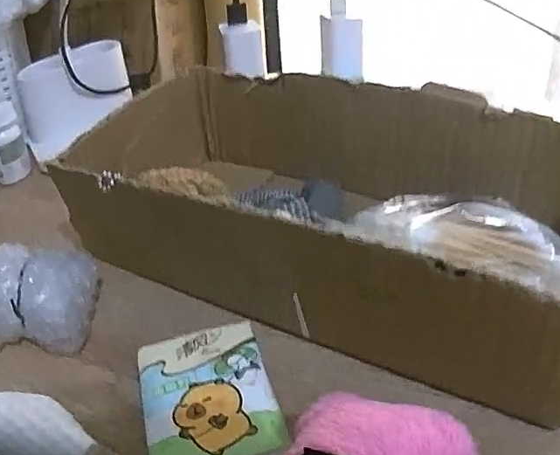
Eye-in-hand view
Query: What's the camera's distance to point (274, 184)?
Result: Maybe 0.324 meters.
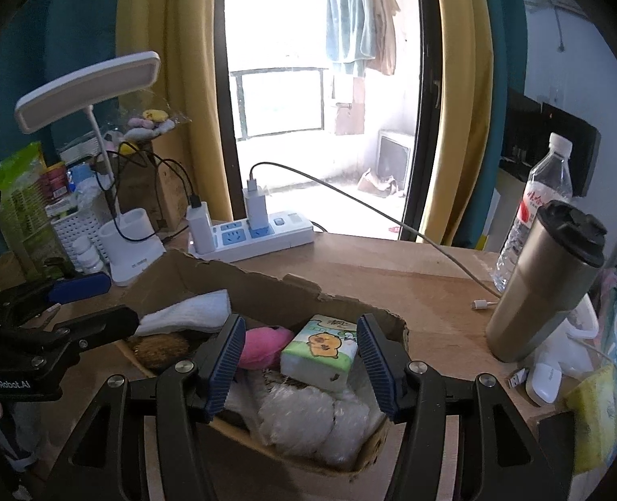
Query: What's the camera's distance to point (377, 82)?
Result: Maybe 1.182 meters.
